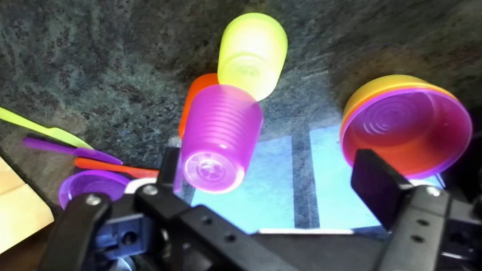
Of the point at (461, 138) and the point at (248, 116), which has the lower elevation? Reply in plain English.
It's the point at (461, 138).
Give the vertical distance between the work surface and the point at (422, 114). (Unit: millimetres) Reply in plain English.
It's 19 mm up.
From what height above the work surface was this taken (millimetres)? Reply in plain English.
The camera is at 359 mm.
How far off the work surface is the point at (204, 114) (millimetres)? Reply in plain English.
Its height is 130 mm.
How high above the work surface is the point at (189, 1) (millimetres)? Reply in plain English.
It's 0 mm up.
